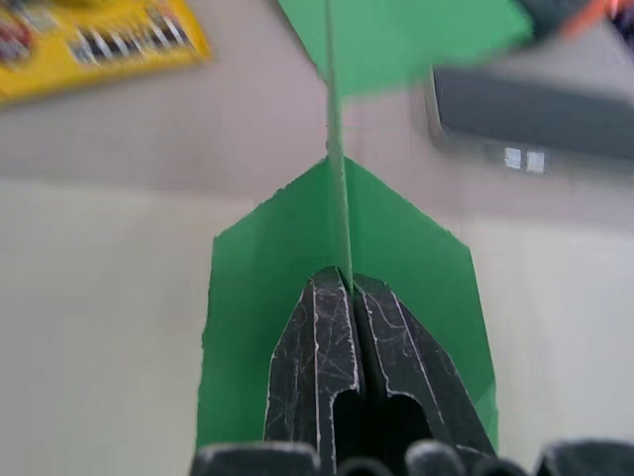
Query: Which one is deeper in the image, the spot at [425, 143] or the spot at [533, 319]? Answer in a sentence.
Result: Seen from the camera, of the spot at [533, 319] and the spot at [425, 143] the further one is the spot at [425, 143].
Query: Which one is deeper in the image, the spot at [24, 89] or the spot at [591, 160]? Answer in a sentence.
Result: Seen from the camera, of the spot at [591, 160] and the spot at [24, 89] the further one is the spot at [591, 160].
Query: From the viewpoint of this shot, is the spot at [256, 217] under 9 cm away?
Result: no
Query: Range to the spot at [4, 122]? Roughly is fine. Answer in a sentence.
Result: The z-distance from the camera to the spot at [4, 122] is 18 cm.
